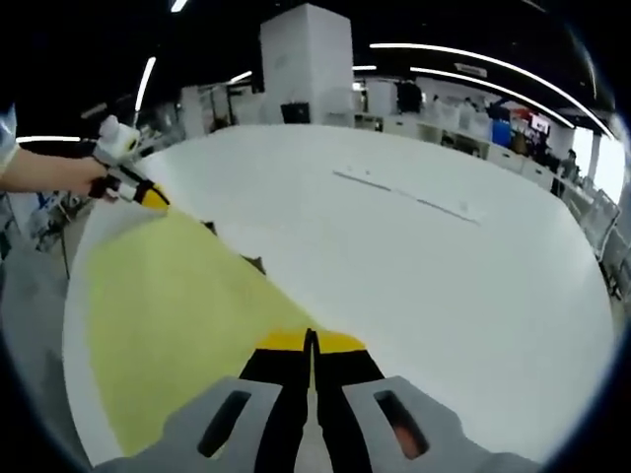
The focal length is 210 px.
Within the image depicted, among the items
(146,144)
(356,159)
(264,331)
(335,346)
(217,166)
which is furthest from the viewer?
(146,144)

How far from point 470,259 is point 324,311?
0.591 ft

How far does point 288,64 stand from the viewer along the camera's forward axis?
223.2cm

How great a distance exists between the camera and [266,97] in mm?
2805

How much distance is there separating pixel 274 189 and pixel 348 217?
15.7 centimetres

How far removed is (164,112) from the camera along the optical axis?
13.761 ft

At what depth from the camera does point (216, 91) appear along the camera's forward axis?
5.01m

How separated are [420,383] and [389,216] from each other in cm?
21.6

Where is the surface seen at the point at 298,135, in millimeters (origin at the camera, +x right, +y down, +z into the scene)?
(-59, -434, 816)

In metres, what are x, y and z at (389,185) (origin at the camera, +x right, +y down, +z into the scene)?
(0.140, -0.094, 0.353)

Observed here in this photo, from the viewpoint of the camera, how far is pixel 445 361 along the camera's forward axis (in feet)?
0.37

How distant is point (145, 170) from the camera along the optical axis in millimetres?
738

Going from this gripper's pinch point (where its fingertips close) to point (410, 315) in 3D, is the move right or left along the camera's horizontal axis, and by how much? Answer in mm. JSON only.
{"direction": "right", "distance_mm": 70}

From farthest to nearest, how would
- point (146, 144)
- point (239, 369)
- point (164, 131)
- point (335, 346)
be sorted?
point (164, 131)
point (146, 144)
point (239, 369)
point (335, 346)

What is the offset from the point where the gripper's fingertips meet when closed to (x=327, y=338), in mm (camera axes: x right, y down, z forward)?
(-3, -5, -31)

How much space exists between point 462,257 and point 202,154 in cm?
91.7

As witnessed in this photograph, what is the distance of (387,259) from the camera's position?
20.5 cm

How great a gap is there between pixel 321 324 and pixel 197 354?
102 millimetres

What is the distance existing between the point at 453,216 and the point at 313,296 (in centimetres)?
24.7

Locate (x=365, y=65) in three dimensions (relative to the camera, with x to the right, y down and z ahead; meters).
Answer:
(1.800, -5.842, 5.157)

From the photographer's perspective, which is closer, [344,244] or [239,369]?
[239,369]

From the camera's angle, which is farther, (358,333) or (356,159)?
(356,159)

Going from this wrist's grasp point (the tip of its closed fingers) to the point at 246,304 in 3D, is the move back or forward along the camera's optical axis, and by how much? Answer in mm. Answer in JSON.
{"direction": "forward", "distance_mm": 34}

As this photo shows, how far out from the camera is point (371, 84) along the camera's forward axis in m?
1.83

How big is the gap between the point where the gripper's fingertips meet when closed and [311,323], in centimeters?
2.7

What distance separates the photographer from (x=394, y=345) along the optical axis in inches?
5.17

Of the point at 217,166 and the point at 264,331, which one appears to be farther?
the point at 217,166
